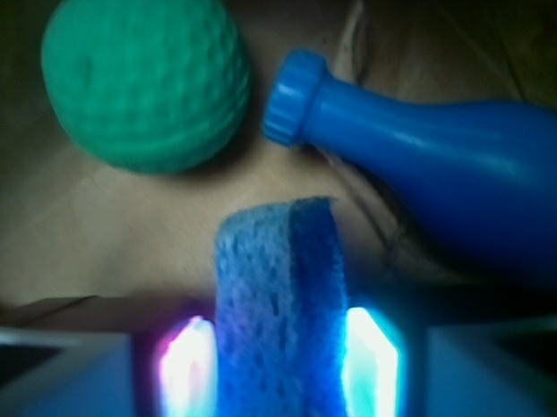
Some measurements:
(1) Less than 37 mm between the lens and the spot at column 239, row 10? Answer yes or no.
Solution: no
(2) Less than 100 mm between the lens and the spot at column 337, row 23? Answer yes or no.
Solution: yes
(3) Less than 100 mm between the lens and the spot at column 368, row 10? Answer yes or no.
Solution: yes
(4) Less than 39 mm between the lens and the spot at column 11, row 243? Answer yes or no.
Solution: no
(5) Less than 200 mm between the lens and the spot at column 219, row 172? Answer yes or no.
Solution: yes
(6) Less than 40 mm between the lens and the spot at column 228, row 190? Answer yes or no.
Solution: no
